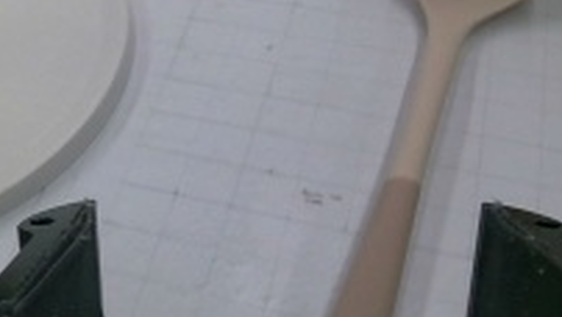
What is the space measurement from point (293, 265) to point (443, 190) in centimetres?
7.1

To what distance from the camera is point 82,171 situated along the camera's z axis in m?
0.256

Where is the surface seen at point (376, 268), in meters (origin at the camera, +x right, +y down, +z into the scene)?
(0.034, 0.039, 0.216)

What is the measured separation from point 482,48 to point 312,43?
8.0cm

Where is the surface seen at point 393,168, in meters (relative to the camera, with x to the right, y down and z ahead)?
(0.044, 0.004, 0.243)

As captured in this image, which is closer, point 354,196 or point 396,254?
point 396,254

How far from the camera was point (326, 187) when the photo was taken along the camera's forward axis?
0.254 m

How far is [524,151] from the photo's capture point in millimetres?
267

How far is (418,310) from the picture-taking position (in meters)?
0.225

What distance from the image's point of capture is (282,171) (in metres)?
0.259

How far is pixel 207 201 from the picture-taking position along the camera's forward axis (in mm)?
249

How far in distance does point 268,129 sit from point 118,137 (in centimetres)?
6.7

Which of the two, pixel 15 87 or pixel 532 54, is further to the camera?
pixel 532 54

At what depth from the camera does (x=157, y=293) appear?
0.226 m

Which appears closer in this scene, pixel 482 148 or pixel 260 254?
pixel 260 254

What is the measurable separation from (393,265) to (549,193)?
0.268ft

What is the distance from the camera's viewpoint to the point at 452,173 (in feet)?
0.853
